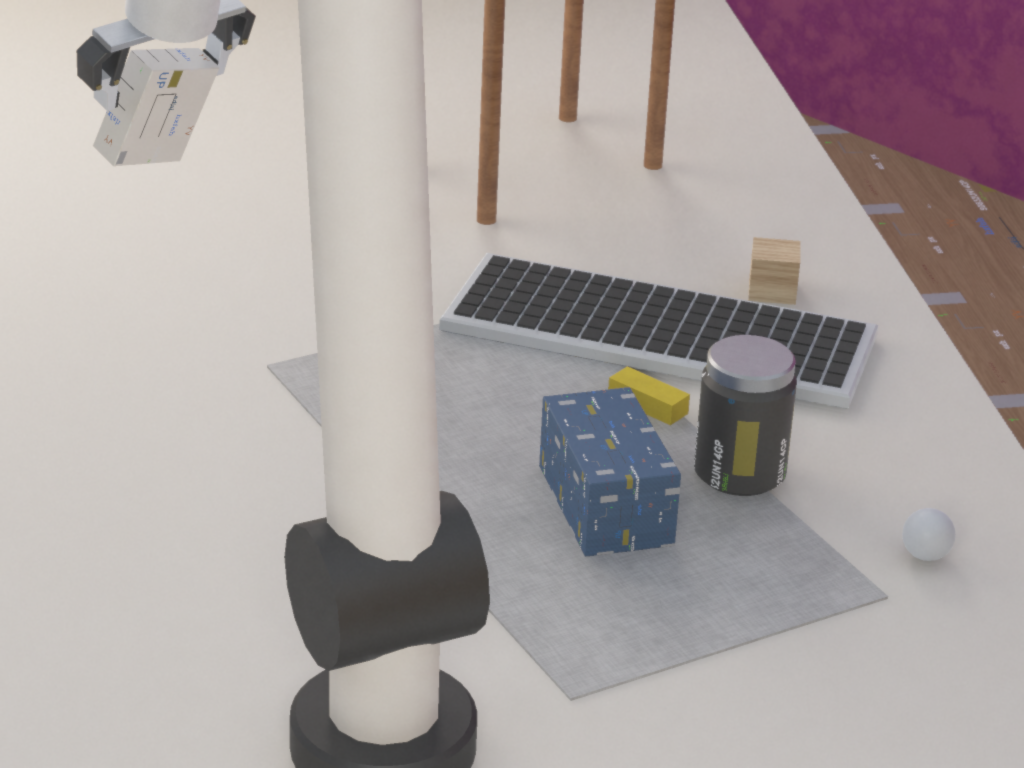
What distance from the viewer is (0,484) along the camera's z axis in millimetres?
1959

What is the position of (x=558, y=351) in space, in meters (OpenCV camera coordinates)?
(0.040, -0.028, 2.157)

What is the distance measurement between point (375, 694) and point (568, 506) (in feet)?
1.13

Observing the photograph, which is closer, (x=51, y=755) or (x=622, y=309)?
(x=51, y=755)

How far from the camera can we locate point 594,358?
7.052ft

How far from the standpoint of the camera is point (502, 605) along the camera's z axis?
1.84 metres

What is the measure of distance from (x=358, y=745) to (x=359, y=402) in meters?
0.25

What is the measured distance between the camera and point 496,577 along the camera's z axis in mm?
1875

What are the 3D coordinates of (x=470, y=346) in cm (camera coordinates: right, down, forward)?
(-3.5, -3.2, 216.5)

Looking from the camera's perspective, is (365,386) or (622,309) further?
(622,309)

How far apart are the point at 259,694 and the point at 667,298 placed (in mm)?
631

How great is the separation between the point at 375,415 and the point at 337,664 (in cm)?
16.8

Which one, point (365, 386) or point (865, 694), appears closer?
point (365, 386)

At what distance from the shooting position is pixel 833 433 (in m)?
2.07

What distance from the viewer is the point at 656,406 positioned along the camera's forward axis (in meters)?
2.07

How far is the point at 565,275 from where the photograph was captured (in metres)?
2.25

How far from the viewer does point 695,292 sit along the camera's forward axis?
222.8 cm
